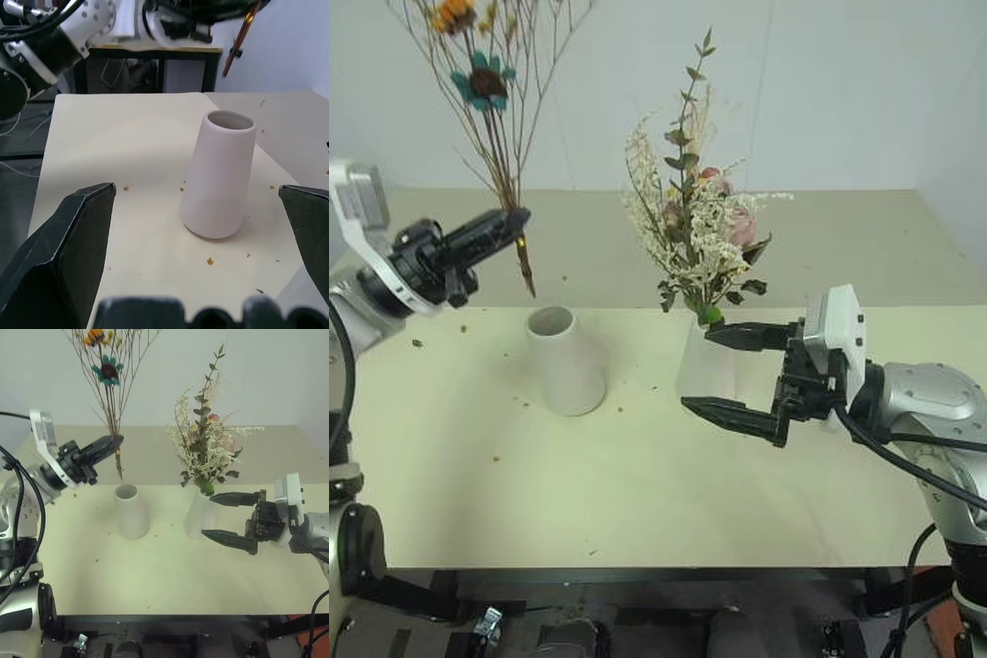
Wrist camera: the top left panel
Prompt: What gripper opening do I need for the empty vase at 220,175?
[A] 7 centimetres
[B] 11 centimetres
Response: A

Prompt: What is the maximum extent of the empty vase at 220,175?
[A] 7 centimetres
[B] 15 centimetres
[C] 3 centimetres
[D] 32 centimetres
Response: B

